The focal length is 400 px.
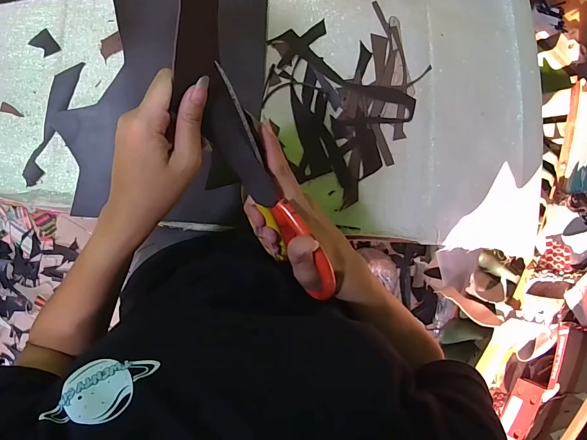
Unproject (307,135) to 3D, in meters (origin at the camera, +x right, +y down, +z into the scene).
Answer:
(0.020, -0.107, 0.510)

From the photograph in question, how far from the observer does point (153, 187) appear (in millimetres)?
248

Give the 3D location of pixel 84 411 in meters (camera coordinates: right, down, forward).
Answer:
(-0.106, 0.114, 0.184)

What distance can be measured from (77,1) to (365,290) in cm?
50.4

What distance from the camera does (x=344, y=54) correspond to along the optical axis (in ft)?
1.654

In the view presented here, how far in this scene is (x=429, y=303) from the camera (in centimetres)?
137.2

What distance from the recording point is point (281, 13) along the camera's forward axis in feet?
1.571

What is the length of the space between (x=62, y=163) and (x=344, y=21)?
43.2 centimetres

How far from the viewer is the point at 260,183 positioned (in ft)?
0.958

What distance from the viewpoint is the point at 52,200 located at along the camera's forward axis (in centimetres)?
45.2

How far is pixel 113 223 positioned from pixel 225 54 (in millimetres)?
302

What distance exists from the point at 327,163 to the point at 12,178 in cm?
42.7

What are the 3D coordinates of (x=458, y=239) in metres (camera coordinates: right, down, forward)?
(0.260, 0.037, 0.582)

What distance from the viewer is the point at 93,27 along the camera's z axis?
0.431m

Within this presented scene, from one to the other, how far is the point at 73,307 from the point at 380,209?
1.317 feet

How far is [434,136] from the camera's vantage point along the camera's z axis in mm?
546

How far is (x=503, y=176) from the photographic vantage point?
57.3 centimetres
